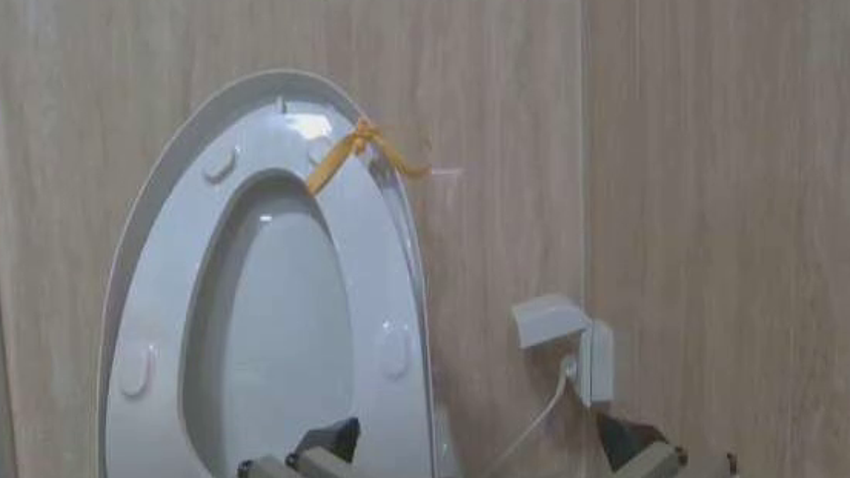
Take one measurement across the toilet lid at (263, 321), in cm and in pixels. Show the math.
True size ≈ 36.5 cm
Edges: (104, 334), (423, 310)
Size in pixels = √((423 − 104)² + (334 − 310)²) = 320 px
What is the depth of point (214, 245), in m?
0.600
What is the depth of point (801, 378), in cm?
40.7
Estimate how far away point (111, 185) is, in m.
0.879
